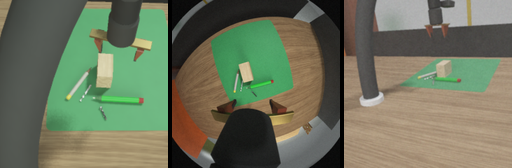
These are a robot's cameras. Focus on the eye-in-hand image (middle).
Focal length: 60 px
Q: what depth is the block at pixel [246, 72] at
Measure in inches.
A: 9.3 in
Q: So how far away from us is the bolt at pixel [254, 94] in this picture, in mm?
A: 316 mm
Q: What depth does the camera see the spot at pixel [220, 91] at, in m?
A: 0.319 m
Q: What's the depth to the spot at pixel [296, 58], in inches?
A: 10.9 in
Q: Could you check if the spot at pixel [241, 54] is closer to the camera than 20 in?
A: yes
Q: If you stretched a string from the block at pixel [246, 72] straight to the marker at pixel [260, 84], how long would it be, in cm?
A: 9.8 cm
